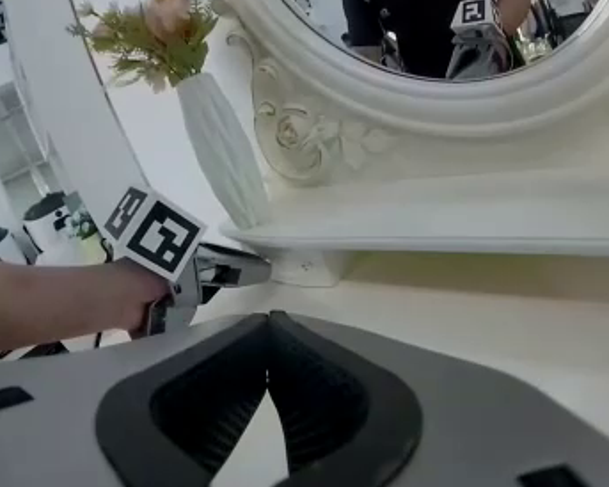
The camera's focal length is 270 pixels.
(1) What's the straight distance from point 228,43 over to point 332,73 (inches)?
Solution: About 7.0 in, straight-line.
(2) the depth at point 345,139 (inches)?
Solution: 12.7 in.
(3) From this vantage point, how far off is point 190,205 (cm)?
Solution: Roughly 78.7 cm.
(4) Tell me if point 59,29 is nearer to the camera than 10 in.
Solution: no
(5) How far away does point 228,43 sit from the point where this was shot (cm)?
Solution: It's 30.4 cm away.
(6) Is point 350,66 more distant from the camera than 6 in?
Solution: yes
